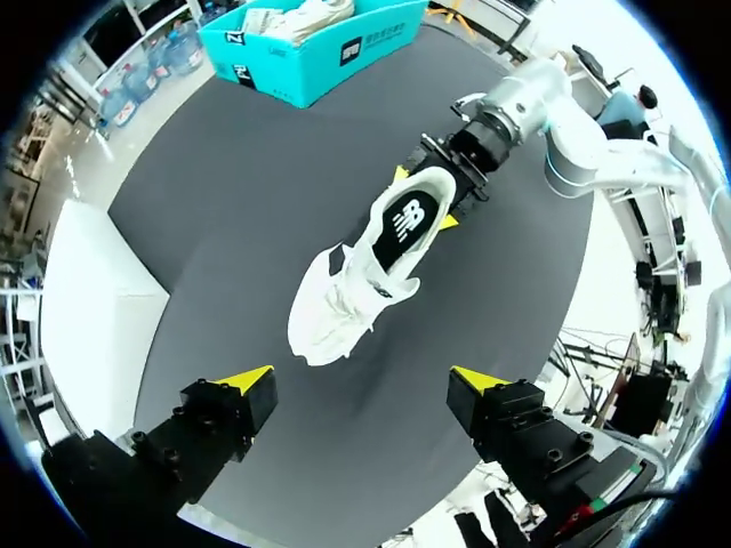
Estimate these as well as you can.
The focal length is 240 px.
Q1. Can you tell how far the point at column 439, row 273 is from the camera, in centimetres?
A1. It's 36.0 cm away.

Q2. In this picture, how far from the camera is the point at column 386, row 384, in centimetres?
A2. The point at column 386, row 384 sits about 34.5 cm away.

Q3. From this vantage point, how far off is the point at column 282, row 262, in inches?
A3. Looks like 13.2 in.

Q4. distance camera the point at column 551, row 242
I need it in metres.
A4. It's about 0.395 m away.

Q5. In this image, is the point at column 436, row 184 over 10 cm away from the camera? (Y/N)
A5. Y

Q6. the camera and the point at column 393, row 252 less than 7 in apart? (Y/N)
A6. N

